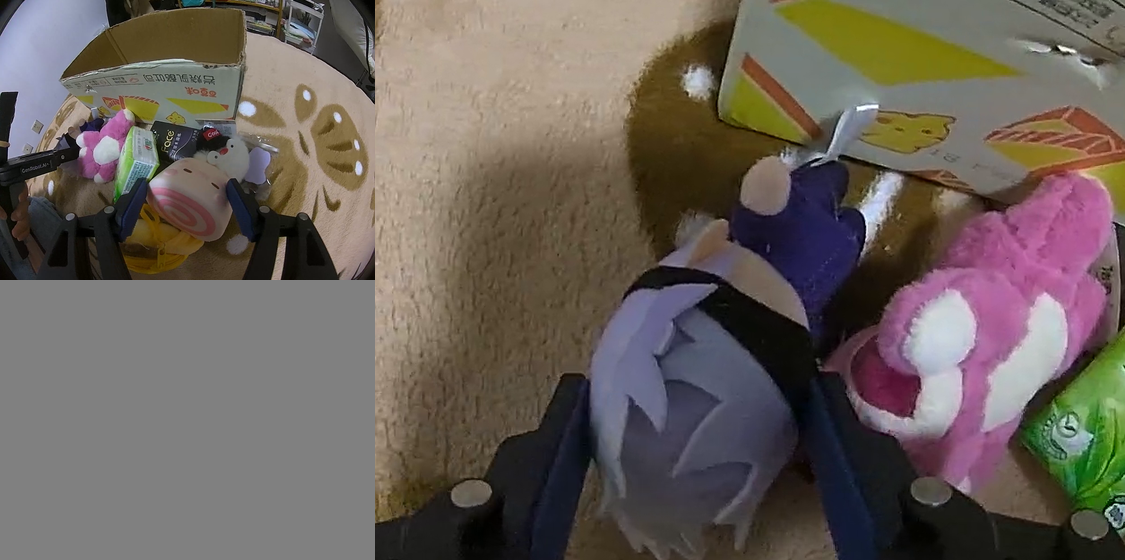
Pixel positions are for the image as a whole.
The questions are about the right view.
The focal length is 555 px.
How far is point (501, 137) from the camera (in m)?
0.16
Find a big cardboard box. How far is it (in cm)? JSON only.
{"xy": [977, 23], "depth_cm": 9.5}
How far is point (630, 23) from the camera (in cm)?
18.1
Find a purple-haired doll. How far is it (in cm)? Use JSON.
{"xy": [699, 423], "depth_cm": 9.9}
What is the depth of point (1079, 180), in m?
0.13
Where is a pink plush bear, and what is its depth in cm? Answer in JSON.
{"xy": [987, 344], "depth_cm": 11.4}
